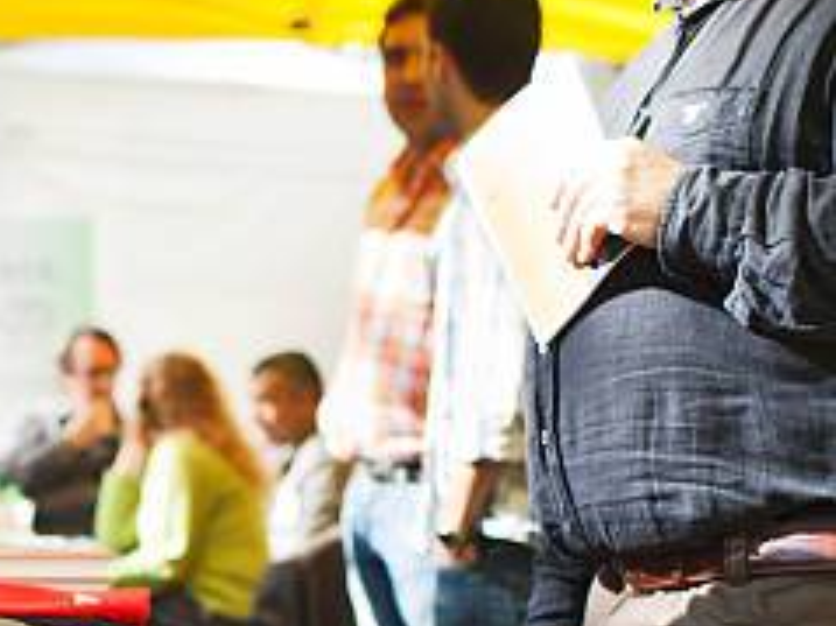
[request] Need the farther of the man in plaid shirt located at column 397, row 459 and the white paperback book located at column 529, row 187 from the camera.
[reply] The man in plaid shirt
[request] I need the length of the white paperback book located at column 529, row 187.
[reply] 0.21m
